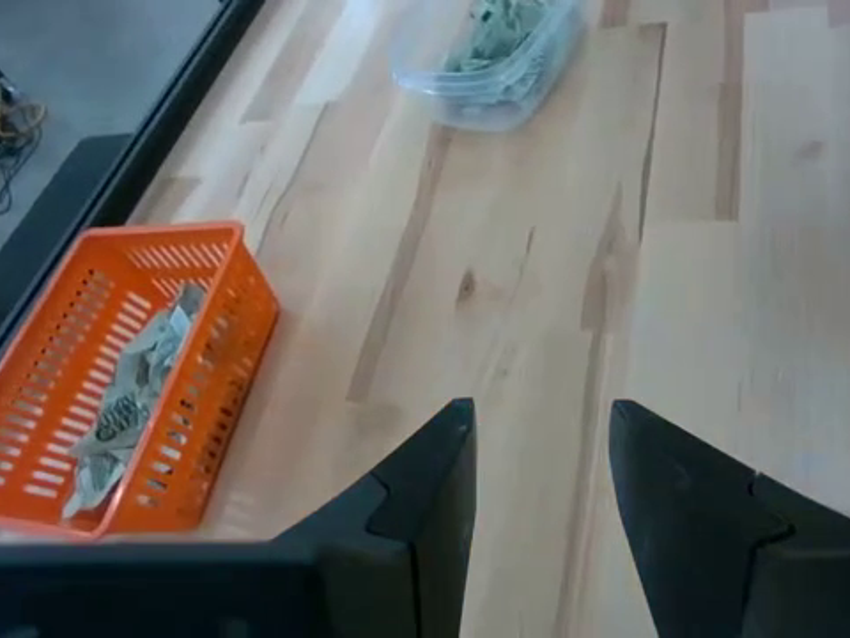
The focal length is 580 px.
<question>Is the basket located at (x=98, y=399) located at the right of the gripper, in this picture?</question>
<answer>no</answer>
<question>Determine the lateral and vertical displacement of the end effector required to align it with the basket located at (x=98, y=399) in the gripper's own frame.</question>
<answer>Left by 22.5 centimetres / down by 8.8 centimetres.</answer>
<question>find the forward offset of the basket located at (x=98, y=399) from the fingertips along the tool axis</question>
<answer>About 17.9 centimetres.</answer>
